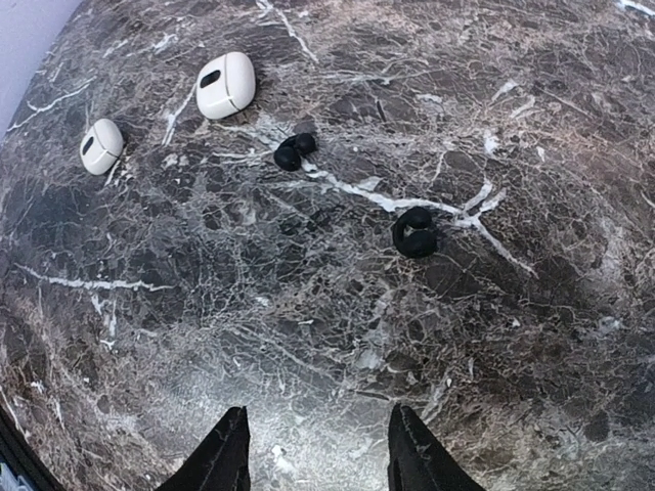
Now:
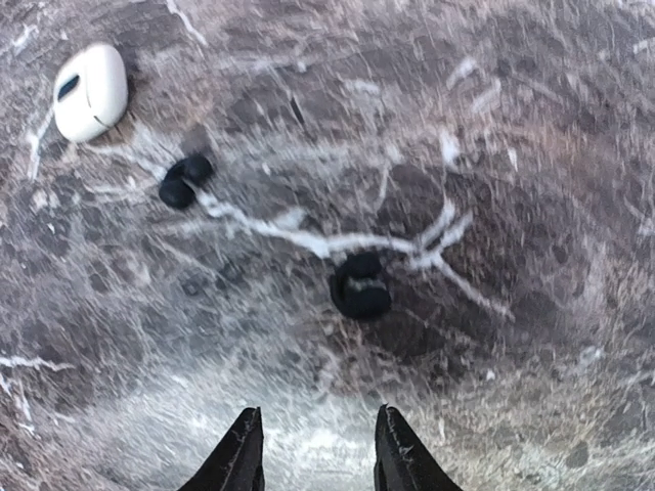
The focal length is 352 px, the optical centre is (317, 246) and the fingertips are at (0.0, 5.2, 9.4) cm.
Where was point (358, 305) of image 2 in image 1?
[411, 245]
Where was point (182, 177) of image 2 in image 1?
[293, 146]
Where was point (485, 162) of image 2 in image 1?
[518, 153]
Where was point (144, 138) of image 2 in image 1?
[265, 121]
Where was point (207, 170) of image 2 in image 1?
[312, 144]
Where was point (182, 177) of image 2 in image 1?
[294, 146]
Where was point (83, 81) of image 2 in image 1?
[223, 74]
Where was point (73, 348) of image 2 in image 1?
[175, 272]
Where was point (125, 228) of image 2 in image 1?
[241, 182]
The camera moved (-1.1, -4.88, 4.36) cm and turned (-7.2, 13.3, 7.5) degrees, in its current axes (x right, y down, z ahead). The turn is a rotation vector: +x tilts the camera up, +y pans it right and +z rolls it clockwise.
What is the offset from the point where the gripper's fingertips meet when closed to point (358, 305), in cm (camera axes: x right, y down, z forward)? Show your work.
In image 1: (411, 245)
Lens distortion: small
Without the rotation = (411, 245) rotated by (7.2, -13.3, -7.5) degrees = (324, 194)
Parallax in y = 194 - 305 = -111 px
Pixels from centre = 194 - 246 = -52 px
Depth = (focal length * move down - pixels from centre * move ahead) / parallax = (352 * (-4.88) - (-52) * 4.36) / (-111) = (-1717.76 - (-226.72)) / (-111) = -1491.04 / (-111) = 13.4 cm
Right of the camera = (x - centre x) * depth / focal length = (358 - 317) * 13.4 / 352 = 1.6 cm
Down from the camera = (y - centre y) * depth / focal length = (305 - 246) * 13.4 / 352 = 2.2 cm
From the fingertips = (right, down, depth) - fingertips = (1.6, 2.2, 13.4) - (0.0, 5.2, 9.4) = (1.6, -3.0, 4.0) cm
Would the fingertips close on that exact spot? no
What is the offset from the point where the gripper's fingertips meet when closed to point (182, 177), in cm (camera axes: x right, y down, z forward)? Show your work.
In image 1: (293, 146)
Lens distortion: small
Without the rotation = (293, 146) rotated by (7.2, -13.3, -7.5) degrees = (187, 100)
Parallax in y = 100 - 177 = -77 px
Pixels from centre = 100 - 246 = -146 px
Depth = (focal length * move down - pixels from centre * move ahead) / parallax = (352 * (-4.88) - (-146) * 4.36) / (-77) = (-1717.76 - (-636.56)) / (-77) = -1081.2 / (-77) = 14.0 cm
Right of the camera: about -5.7 cm
Down from the camera: about -2.9 cm
From the fingertips = (right, down, depth) - fingertips = (-5.7, -2.9, 14.0) - (0.0, 5.2, 9.4) = (-5.7, -8.1, 4.6) cm
Would the fingertips close on that exact spot? no
